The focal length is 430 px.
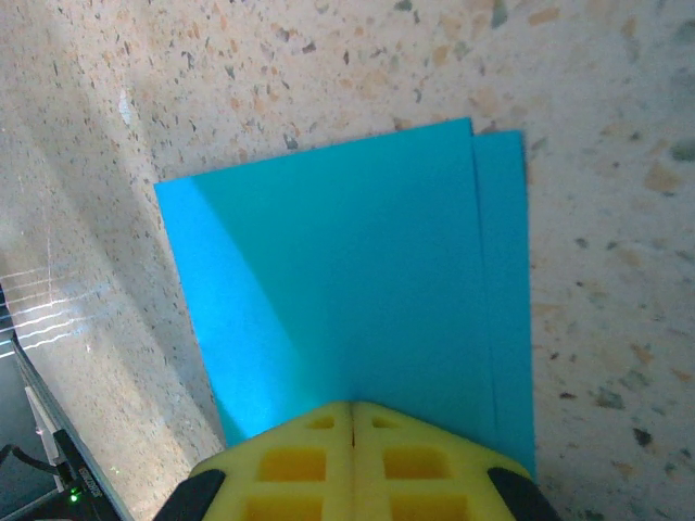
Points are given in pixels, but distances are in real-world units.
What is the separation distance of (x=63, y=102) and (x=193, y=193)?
10.9cm

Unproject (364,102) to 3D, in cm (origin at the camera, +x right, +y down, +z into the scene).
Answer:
(0.2, -2.7, 7.0)

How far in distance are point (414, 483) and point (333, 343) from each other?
3.6cm

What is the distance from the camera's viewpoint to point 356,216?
0.08 meters

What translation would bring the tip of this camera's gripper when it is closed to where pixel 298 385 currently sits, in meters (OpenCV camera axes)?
(-0.014, -0.005, 0.010)

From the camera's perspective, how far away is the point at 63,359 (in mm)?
339

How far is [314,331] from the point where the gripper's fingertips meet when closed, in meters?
0.02

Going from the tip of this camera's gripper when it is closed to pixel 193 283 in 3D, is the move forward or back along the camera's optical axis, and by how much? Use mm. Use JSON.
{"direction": "forward", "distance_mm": 32}

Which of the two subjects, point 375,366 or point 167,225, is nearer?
point 375,366

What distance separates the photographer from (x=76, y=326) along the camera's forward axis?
0.886 ft

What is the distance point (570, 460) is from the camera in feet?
0.20

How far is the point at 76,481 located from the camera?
39.3 cm

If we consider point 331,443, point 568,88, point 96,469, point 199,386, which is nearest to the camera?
point 568,88

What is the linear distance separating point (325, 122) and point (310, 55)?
0.039ft

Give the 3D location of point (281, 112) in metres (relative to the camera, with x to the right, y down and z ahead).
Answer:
(-0.013, -0.030, 0.084)

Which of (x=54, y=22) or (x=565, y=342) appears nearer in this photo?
(x=565, y=342)

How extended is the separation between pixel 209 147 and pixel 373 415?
7.5cm

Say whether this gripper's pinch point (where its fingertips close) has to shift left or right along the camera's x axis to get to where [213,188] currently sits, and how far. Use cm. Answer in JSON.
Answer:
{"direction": "left", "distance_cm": 3.5}

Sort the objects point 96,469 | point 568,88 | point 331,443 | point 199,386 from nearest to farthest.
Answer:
point 568,88, point 331,443, point 199,386, point 96,469

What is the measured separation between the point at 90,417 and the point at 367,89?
0.35 meters

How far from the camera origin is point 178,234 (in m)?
0.12

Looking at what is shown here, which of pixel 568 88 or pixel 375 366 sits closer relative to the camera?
pixel 568 88

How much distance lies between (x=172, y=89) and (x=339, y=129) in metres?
0.06

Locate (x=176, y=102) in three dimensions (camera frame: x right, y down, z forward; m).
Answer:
(-0.046, -0.043, 0.111)

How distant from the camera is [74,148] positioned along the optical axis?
0.588 ft

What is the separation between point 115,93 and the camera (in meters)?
0.14

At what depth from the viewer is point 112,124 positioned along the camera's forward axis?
5.68 inches
